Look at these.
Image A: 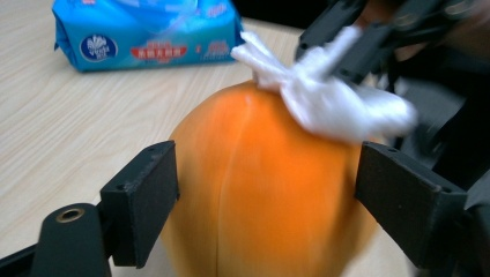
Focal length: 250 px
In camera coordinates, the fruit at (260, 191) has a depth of 8.3 centimeters.
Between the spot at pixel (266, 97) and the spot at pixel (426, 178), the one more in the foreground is the spot at pixel (426, 178).
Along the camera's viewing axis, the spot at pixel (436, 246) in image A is 6.6 centimeters out.
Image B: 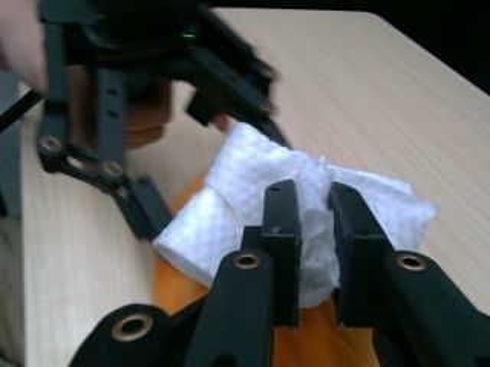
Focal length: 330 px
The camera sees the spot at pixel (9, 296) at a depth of 30.4 centimeters.
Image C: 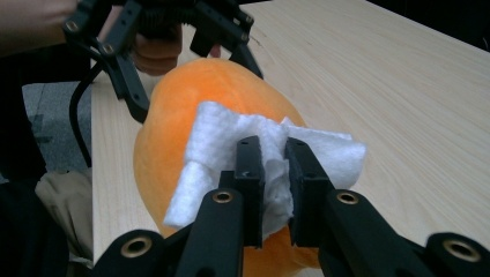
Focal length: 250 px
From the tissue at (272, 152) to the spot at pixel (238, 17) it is 16.1 centimeters.
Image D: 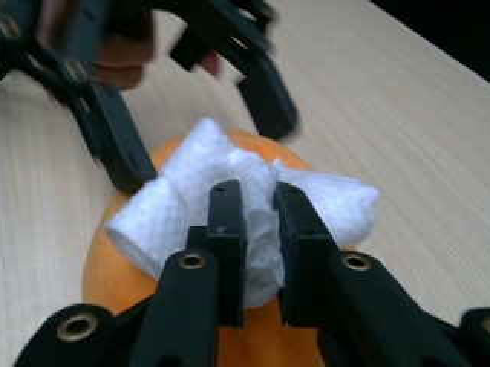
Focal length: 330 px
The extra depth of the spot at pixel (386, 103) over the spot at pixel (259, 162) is 28.1 centimeters.
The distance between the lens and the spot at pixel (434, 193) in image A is 6.3 centimeters.
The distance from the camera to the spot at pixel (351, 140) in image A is 8.8 centimeters.
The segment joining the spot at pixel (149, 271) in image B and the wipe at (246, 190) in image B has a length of 14.4 centimeters.
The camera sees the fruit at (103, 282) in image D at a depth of 10.4 centimeters.
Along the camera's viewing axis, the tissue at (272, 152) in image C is 9.2 centimeters out.
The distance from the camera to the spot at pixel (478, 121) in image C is 29.0 centimeters.
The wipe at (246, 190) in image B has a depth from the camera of 10.7 centimeters.
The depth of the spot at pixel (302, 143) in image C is 9.6 centimeters.
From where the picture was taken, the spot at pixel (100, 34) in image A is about 25.6 centimeters away.
